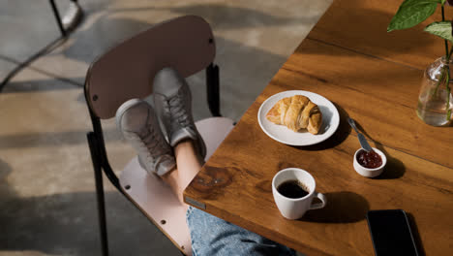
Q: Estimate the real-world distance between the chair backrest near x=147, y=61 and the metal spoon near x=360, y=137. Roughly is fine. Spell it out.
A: Two feet
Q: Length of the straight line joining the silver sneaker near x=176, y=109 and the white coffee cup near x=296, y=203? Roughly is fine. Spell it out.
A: Two feet
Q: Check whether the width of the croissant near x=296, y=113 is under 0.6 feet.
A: Yes
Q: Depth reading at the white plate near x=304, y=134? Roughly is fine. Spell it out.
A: Six feet
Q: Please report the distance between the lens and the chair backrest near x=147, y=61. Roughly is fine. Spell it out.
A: Six feet
